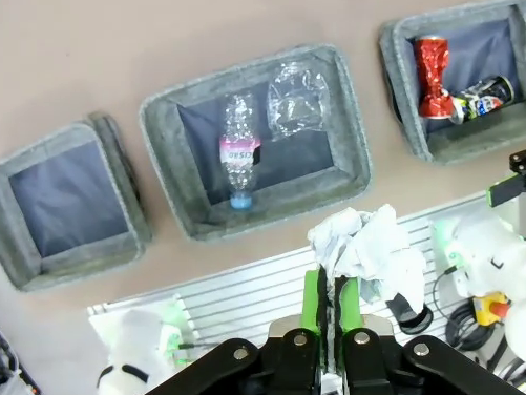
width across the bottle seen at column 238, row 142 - 4.6 cm
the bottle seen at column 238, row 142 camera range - 52.0 cm
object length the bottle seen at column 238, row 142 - 16.7 cm
